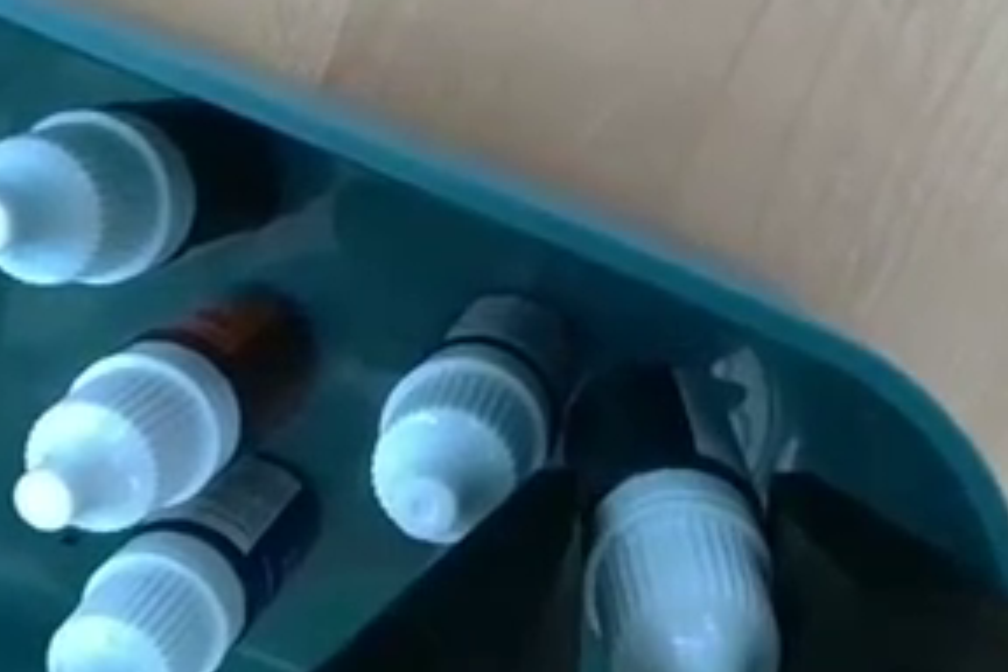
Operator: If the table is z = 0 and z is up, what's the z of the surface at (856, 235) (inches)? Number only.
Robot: 0.0
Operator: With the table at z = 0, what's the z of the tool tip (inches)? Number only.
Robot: 1.6
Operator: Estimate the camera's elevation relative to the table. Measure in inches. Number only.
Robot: 5.6
